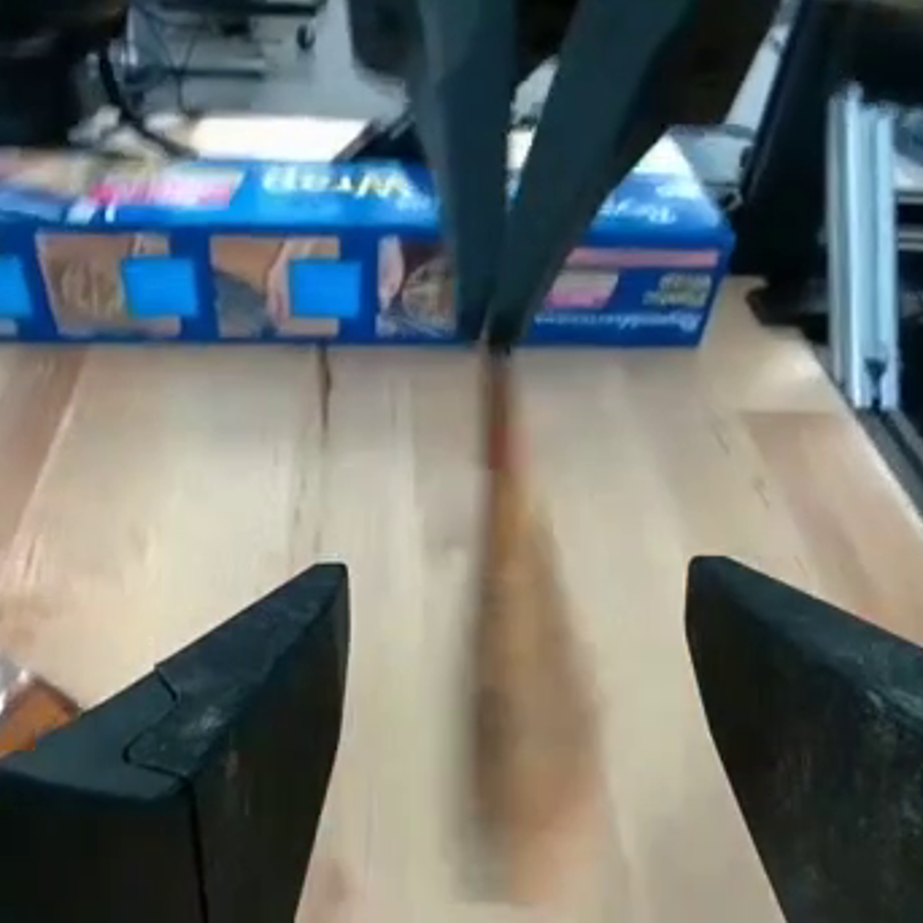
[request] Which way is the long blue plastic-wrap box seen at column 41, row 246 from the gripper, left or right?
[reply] Left.
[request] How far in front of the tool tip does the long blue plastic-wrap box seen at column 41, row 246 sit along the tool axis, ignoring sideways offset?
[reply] About 0.239 metres.
